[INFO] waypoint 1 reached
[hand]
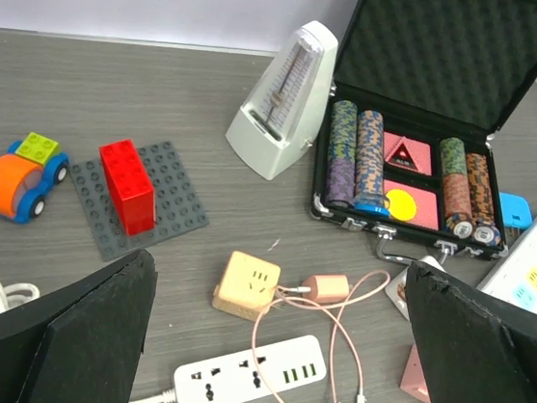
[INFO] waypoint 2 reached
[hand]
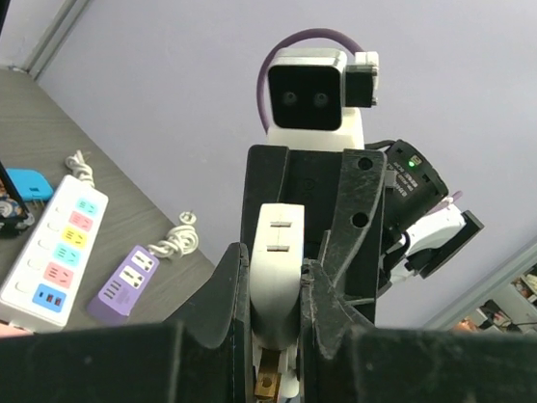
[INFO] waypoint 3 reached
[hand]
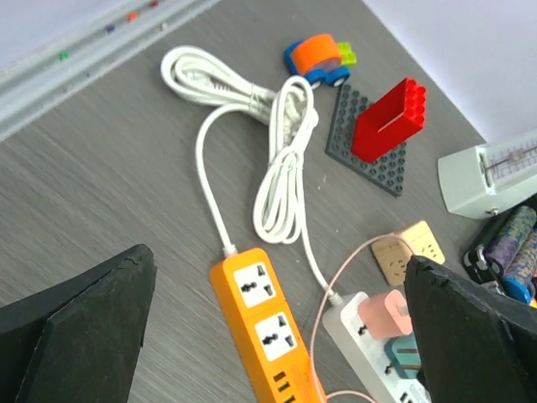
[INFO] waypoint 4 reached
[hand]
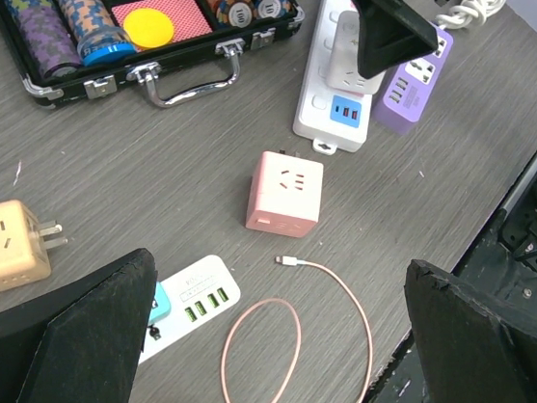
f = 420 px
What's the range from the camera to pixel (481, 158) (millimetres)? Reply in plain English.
Somewhere near 518 millimetres.
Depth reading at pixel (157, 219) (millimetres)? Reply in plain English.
It's 403 millimetres away.
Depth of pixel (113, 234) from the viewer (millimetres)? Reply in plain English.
That's 390 millimetres.
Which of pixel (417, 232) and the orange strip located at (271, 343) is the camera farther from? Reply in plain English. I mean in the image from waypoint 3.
Pixel (417, 232) is further.
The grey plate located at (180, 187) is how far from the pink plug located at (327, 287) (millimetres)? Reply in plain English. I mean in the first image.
Straight line: 220 millimetres.
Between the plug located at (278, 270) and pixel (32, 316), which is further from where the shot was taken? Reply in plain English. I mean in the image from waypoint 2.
My answer is pixel (32, 316).
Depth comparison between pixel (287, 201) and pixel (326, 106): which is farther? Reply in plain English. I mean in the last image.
Pixel (326, 106) is further away.
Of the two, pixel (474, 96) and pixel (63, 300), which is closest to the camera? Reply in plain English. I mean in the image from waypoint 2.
Closer: pixel (63, 300)
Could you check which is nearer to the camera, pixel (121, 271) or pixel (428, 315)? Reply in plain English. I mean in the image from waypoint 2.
Pixel (121, 271), it seems.
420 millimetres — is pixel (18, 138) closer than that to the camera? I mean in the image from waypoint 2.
no
